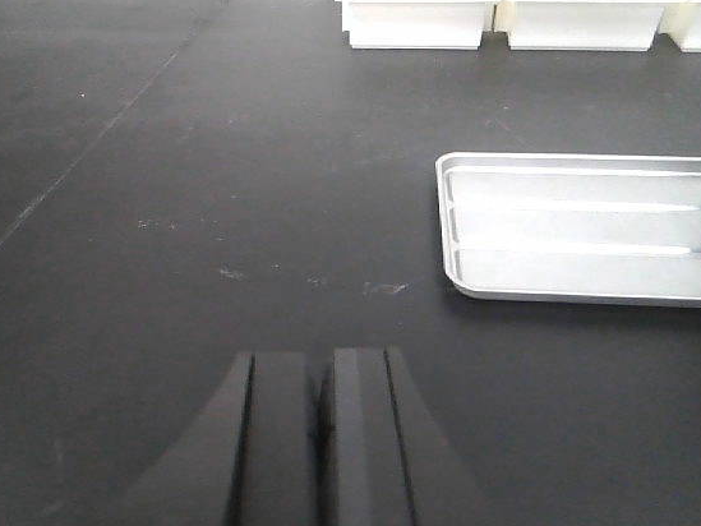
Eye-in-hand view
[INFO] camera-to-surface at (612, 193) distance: 41.0 centimeters.
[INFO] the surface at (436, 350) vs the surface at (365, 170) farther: The surface at (365, 170).
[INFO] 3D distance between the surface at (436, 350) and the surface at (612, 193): 18.4 centimeters.
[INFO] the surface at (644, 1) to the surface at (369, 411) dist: 59.8 centimeters.
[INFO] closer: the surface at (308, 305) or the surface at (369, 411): The surface at (369, 411).
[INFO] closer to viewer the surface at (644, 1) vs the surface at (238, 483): The surface at (238, 483).
